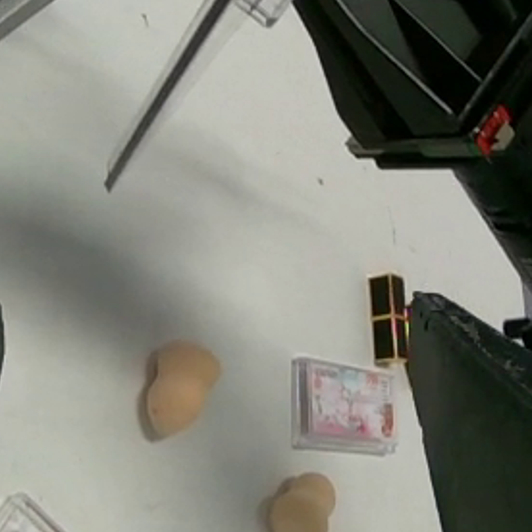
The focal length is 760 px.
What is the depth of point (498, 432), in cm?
9.7
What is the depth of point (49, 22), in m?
0.468
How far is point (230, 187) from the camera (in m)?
0.554
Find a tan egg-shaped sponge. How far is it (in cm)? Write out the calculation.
Position in the image: (301, 509)
Edges: (268, 512), (330, 512)
Span in pixels = 330 - 268 = 62 px
Actual span ~ 4.1 cm
Depth = focal length * actual span / span in pixels = 760 * 4.1 / 62 = 50.3 cm
